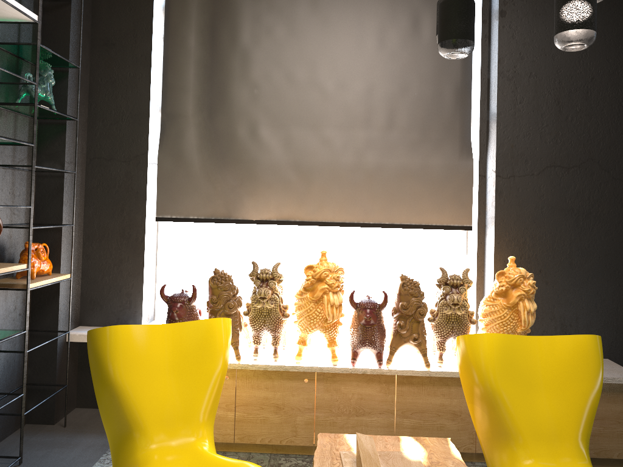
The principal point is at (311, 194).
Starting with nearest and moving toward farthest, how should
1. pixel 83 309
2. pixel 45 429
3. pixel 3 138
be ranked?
pixel 3 138 < pixel 45 429 < pixel 83 309

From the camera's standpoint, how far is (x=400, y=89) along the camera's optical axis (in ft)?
12.2

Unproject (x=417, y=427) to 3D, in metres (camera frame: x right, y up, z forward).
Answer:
(0.60, -1.31, 3.04)

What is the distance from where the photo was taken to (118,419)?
2.27 m

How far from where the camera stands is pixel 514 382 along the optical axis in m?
2.33

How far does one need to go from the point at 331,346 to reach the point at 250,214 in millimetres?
1110

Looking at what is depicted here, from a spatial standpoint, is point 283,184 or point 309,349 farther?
point 283,184

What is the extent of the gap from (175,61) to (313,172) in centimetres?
124

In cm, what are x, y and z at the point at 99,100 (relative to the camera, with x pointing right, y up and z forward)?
(-148, 66, 377)

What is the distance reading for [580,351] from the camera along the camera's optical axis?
2371 mm

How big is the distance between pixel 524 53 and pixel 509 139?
56cm

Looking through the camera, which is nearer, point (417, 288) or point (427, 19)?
point (417, 288)

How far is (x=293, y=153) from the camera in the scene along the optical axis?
146 inches

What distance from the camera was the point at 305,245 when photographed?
3976mm

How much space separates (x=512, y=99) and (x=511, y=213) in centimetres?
74

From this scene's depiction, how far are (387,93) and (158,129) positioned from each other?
66.1 inches

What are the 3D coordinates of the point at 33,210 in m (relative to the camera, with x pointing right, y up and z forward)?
(-1.77, -0.10, 3.42)

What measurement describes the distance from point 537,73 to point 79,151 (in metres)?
3.08

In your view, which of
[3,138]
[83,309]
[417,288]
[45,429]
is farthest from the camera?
[83,309]

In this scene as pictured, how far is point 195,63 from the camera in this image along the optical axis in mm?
3759

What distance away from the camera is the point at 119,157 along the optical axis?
3.75 m

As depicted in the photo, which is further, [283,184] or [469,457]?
[283,184]

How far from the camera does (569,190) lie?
3440 millimetres
